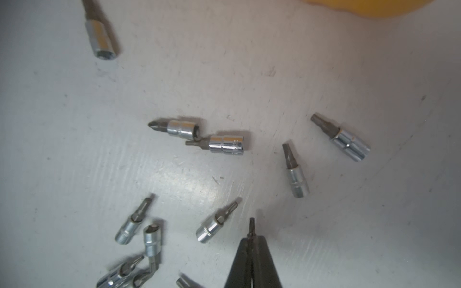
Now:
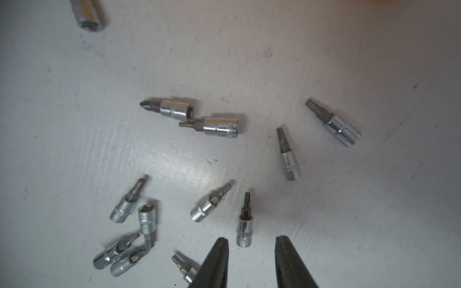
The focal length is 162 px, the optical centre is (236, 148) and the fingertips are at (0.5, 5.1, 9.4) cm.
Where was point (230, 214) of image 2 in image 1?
[236, 234]
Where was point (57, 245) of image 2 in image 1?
[62, 267]
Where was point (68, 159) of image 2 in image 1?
[77, 179]
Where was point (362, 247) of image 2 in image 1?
[380, 269]
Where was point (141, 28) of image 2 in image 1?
[151, 55]
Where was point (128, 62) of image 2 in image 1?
[138, 86]
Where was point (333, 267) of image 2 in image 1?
out of view
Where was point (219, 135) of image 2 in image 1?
[225, 153]
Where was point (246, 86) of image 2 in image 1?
[251, 103]
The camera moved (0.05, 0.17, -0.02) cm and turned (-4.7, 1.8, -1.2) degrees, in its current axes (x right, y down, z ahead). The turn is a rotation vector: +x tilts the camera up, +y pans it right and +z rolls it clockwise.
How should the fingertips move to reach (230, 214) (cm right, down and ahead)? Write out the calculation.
In image 1: (236, 234)
Lens distortion: small
Corrected for the turn = (236, 234) rotated by (4.7, -1.8, 1.2) degrees = (229, 218)
Parallax in y = 218 - 214 = 4 px, too small to triangulate
Estimated depth ≈ 12.1 cm
Right of the camera ≈ -0.4 cm
Down from the camera ≈ 4.6 cm
Offset = (right, down, depth) - fingertips = (-0.4, 4.6, 12.1) - (0.5, 5.1, 9.4) = (-0.9, -0.5, 2.7) cm
Between the fingers? no
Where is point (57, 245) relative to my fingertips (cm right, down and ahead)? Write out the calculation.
In image 1: (62, 267)
Lens distortion: small
Corrected for the turn = (62, 267) rotated by (4.7, -1.8, 1.2) degrees = (58, 248)
Parallax in y = 248 - 245 = 3 px, too small to triangulate
Estimated depth ≈ 12.6 cm
Right of the camera ≈ -14.0 cm
Down from the camera ≈ 7.0 cm
Offset = (right, down, depth) - fingertips = (-14.0, 7.0, 12.6) - (0.5, 5.1, 9.4) = (-14.5, 1.9, 3.2) cm
Between the fingers? no
